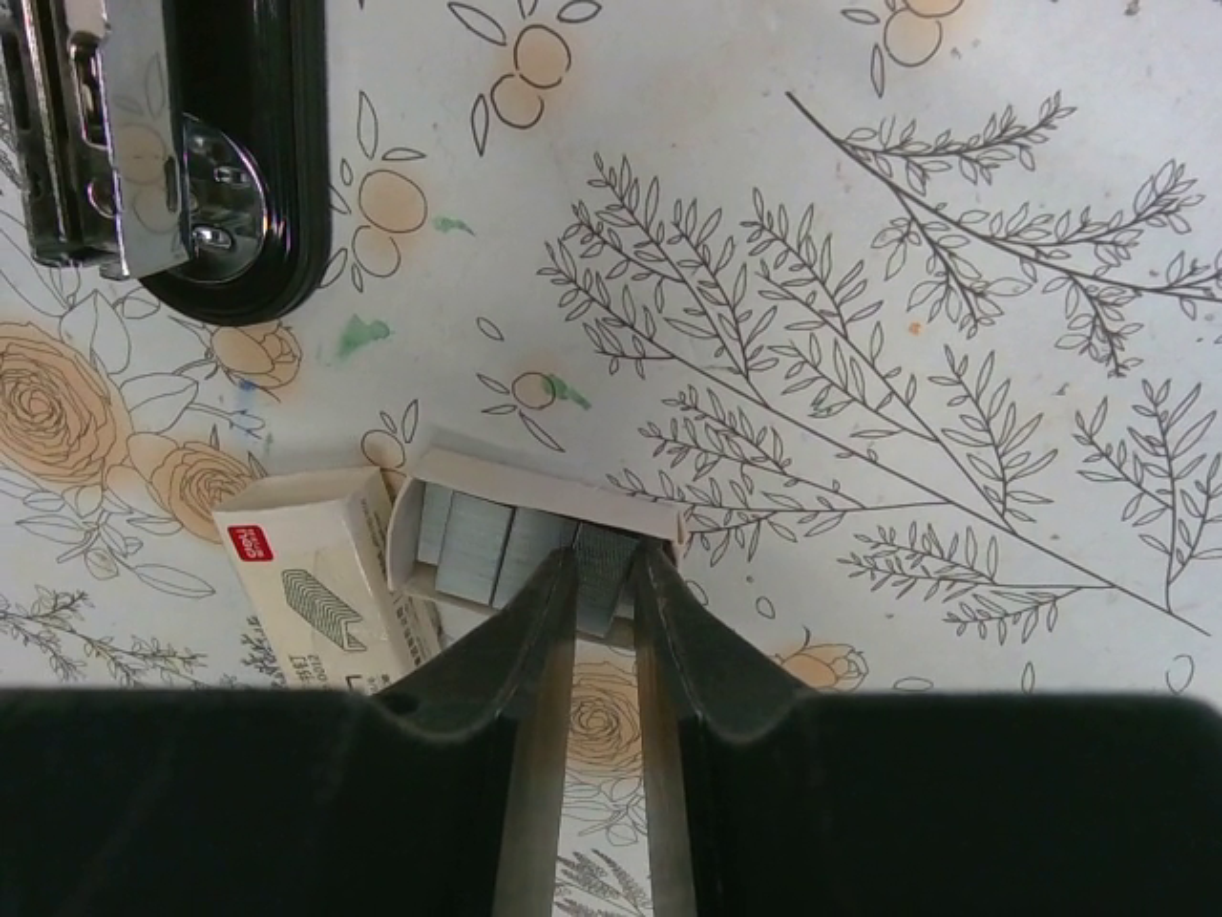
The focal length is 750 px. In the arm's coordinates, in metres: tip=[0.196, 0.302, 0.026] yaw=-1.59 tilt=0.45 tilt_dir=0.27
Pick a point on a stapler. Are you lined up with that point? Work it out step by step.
Stapler: pixel (167, 119)
Going straight down, the gripper lands at: (605, 559)
Offset right in the image ~ -0.065 m
Offset up in the image ~ 0.081 m
Image right, in the arm's axes = (cos(yaw), sin(yaw)) = (cos(-1.59), sin(-1.59)) = (-0.019, -1.000)
Image up, in the arm's axes = (-sin(yaw), cos(yaw)) = (1.000, -0.019)
Move = offset right * image right + offset up * image up = -0.065 * (-0.019, -1.000) + 0.081 * (1.000, -0.019) = (0.082, 0.063) m
Goal = tip + move = (0.196, 0.302) + (0.082, 0.063) = (0.278, 0.365) m
Distance to move = sqrt(0.082**2 + 0.063**2) = 0.103 m
Lined up (within 0.02 m)? 0.103 >= 0.02, so no
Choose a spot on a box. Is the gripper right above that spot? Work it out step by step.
Box: pixel (302, 535)
Going straight down, the gripper lands at: (605, 559)
Offset right in the image ~ -0.060 m
Offset up in the image ~ 0.005 m
Image right, in the arm's axes = (cos(yaw), sin(yaw)) = (cos(-1.59), sin(-1.59)) = (-0.019, -1.000)
Image up, in the arm's axes = (-sin(yaw), cos(yaw)) = (1.000, -0.019)
Move = offset right * image right + offset up * image up = -0.060 * (-0.019, -1.000) + 0.005 * (1.000, -0.019) = (0.006, 0.060) m
Goal = tip + move = (0.196, 0.302) + (0.006, 0.060) = (0.202, 0.362) m
Distance to move = sqrt(0.006**2 + 0.060**2) = 0.060 m
Lined up (within 0.02 m)? 0.060 >= 0.02, so no
